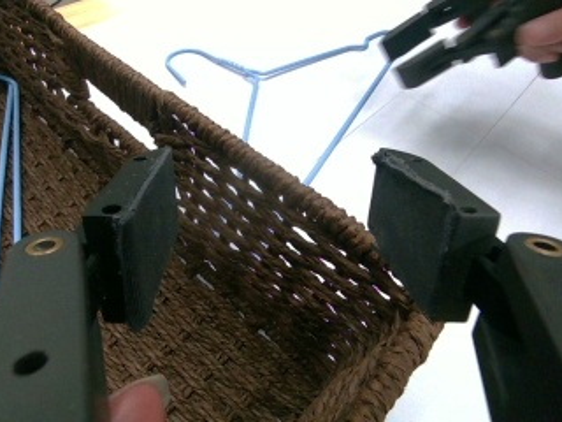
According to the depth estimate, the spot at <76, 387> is 0.046 m from the camera.
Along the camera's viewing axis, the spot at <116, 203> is 0.079 m out.
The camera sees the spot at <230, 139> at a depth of 0.161 m.
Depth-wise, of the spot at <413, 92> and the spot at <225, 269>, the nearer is the spot at <225, 269>.
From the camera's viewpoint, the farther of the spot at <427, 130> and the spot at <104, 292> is the spot at <427, 130>.
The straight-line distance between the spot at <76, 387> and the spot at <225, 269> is 0.170 m.
